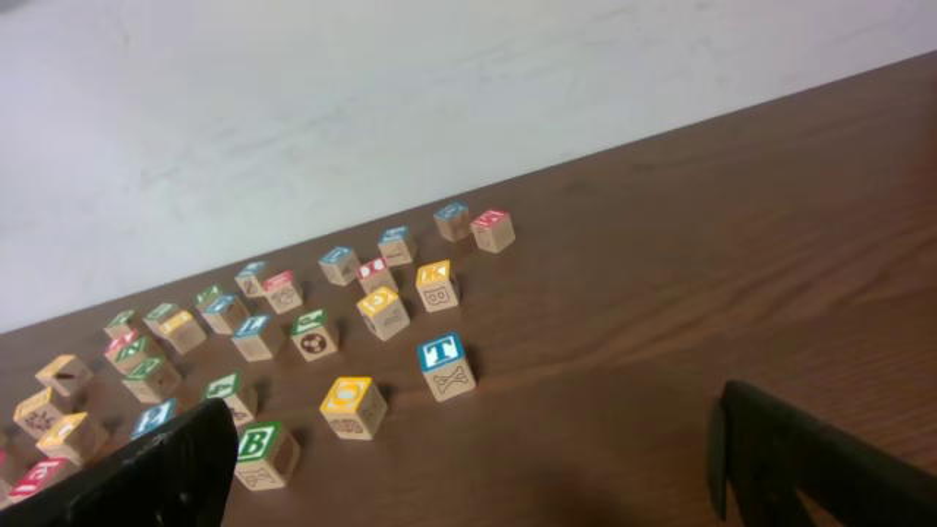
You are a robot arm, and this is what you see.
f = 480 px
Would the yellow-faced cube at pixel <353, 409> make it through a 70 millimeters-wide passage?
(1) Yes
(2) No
(1)
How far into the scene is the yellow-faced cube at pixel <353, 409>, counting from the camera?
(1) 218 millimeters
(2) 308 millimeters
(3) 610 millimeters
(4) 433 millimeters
(2)
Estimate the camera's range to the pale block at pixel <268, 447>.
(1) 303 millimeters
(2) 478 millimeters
(1)
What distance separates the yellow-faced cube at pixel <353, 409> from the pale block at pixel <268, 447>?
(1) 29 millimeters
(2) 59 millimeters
(2)
